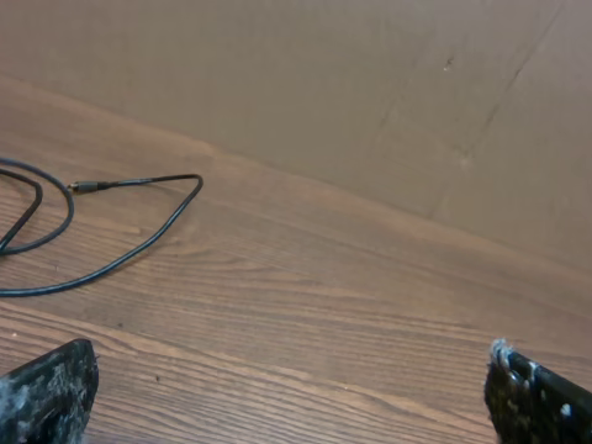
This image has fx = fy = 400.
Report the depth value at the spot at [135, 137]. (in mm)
Estimated at 534mm.
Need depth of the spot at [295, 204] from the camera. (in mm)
538mm from the camera.
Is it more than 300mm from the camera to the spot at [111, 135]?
yes
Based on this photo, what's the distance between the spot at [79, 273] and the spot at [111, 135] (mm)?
~266mm
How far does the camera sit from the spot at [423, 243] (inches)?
Close to 22.7in.
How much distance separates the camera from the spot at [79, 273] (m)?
Its depth is about 0.311m.
